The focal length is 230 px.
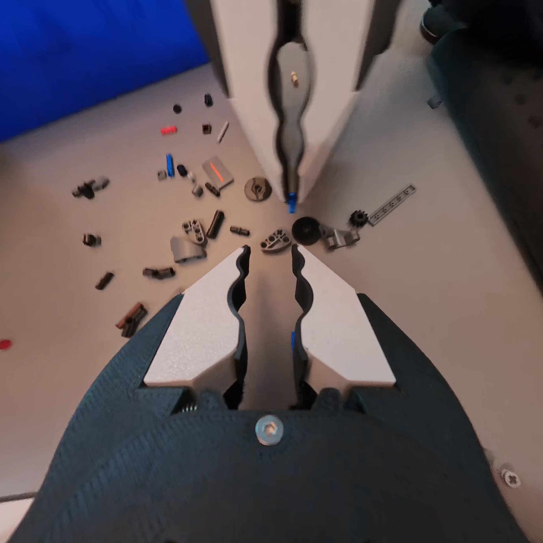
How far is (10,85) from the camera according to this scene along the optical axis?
8.26 inches

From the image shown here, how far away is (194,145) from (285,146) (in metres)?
0.089

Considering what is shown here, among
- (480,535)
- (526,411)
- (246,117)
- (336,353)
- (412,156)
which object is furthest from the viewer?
(412,156)

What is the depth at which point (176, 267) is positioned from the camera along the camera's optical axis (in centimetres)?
19.1

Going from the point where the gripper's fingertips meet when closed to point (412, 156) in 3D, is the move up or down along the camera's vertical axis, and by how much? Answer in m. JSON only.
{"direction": "up", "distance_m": 0.083}

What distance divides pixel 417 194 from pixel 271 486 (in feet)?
0.697

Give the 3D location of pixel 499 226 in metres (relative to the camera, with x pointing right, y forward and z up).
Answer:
(0.172, 0.172, 0.034)

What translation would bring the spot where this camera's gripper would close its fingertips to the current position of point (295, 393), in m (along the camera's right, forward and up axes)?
(0.017, 0.005, -0.099)

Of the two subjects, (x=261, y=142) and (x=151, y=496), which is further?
(x=261, y=142)

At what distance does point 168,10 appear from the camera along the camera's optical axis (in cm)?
19.9

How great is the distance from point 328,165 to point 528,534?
0.266m

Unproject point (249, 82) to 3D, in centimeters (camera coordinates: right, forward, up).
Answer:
(-1.0, 10.7, 8.9)

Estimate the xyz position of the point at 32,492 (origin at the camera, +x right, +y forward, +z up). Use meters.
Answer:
(-0.164, 0.157, -0.152)

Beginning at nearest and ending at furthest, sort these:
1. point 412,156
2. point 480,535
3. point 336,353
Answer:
1. point 480,535
2. point 336,353
3. point 412,156

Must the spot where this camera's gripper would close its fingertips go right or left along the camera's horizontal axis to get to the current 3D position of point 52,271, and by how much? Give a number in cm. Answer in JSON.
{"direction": "left", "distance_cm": 19.4}

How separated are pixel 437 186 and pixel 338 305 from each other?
0.168 m

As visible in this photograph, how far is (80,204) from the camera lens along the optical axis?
0.218m

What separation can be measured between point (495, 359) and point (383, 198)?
0.135m

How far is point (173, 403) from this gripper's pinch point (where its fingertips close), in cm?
10.9

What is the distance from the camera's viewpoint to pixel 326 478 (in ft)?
0.139

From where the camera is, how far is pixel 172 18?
206 mm

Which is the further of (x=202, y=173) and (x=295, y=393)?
(x=202, y=173)

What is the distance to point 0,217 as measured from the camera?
0.224m

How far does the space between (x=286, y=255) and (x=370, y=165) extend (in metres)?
0.109

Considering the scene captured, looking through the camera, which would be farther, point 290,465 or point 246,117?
point 246,117

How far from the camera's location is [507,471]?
13.0 cm

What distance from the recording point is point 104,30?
0.648 feet
